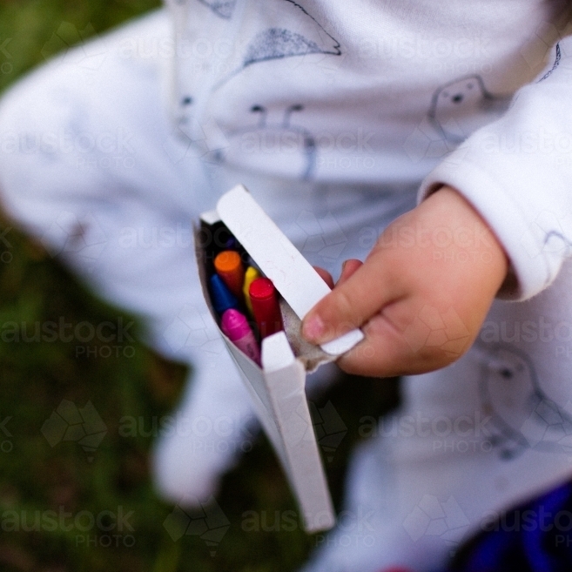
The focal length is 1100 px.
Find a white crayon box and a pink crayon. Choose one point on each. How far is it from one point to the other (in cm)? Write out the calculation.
White crayon box: pixel (278, 346), depth ~ 30.7 cm
Pink crayon: pixel (240, 333), depth ~ 31.9 cm
Offset in the image plane ~ 1.1 cm
Depth offset = 31.9 - 30.7 = 1.2 cm
Distance = sqrt(offset in the image plane**2 + depth offset**2) = sqrt(1.1**2 + 1.2**2) = 1.6 cm
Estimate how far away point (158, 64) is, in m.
0.473
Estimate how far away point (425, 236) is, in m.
0.328
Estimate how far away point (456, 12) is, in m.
0.360
